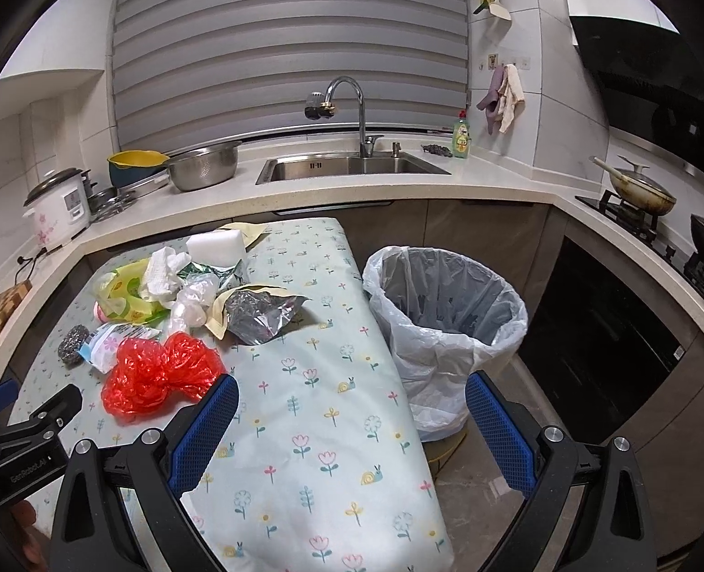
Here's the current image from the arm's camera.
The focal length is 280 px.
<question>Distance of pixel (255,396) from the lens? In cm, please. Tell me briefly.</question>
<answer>Pixel (255,396) lies at roughly 27 centimetres from the camera.</answer>
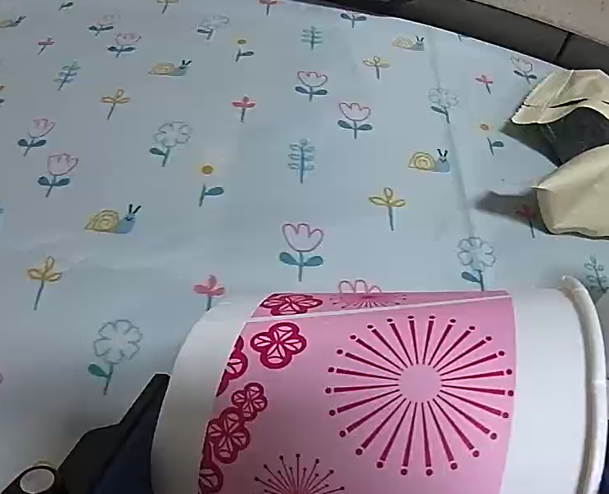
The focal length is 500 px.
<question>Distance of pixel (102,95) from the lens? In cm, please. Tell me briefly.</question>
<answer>Pixel (102,95) lies at roughly 22 centimetres from the camera.</answer>
